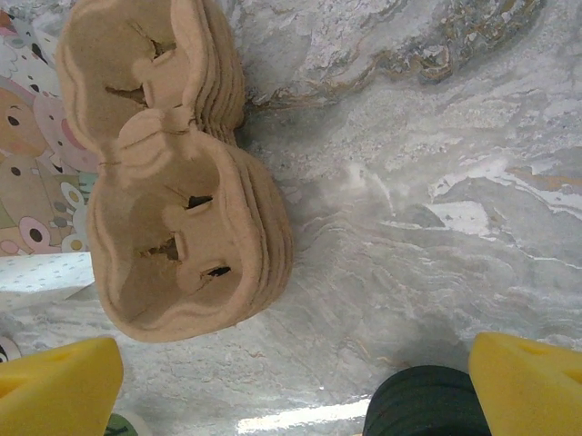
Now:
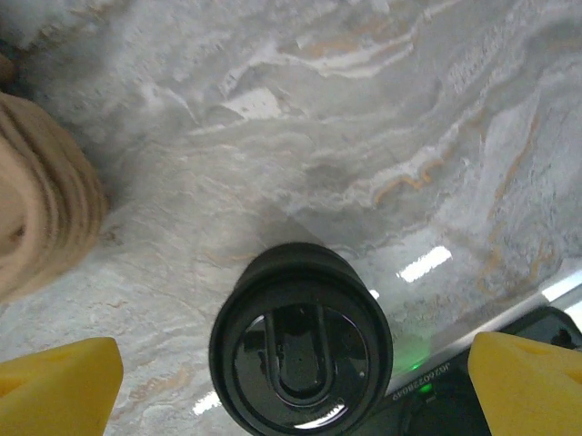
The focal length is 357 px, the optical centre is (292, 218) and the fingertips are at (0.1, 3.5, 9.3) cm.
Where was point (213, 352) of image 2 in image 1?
out of view
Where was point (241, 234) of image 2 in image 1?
[401, 339]
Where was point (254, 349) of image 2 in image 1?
out of view
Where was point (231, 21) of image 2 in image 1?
[463, 128]
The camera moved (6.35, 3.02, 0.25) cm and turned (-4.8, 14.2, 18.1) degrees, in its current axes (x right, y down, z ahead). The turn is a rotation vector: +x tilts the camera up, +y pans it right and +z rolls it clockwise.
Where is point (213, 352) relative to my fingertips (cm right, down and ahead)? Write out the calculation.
Match in image 1: out of view, so can't triangulate
Estimated depth ≈ 16.9 cm
Right of the camera = (x − centre x) × depth ÷ focal length = (213 − 292) × 16.9 ÷ 357 = -3.7 cm
Down from the camera = (y − centre y) × depth ÷ focal length = (352 − 218) × 16.9 ÷ 357 = 6.3 cm
Offset = (right, down, depth) − fingertips = (-3.7, 6.3, 16.9) − (0.1, 3.5, 9.3) = (-3.8, 2.8, 7.6) cm
Would closing now pinch that exact spot? no
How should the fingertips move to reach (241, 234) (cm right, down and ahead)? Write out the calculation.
Match in image 1: (401, 339)
Lens distortion: small
With the camera's turn undone = (401, 339) rotated by (4.8, -14.2, -18.1) degrees = (334, 278)
Parallax in x = 334 − 241 = 93 px
Pixels from centre = 334 − 292 = 42 px
Depth = (focal length × move right − pixels from centre × move ahead) ÷ parallax = (357 × 6.35 − 42 × 0.25) ÷ 93 = (2266.95 − 10.5) ÷ 93 = 2256.45 ÷ 93 = 24.3 cm
Right of the camera = (x − centre x) × depth ÷ focal length = (241 − 292) × 24.3 ÷ 357 = -3.5 cm
Down from the camera = (y − centre y) × depth ÷ focal length = (234 − 218) × 24.3 ÷ 357 = 1.1 cm
Offset = (right, down, depth) − fingertips = (-3.5, 1.1, 24.3) − (0.1, 3.5, 9.3) = (-3.6, -2.4, 15.0) cm
Would closing now pinch that exact spot? no
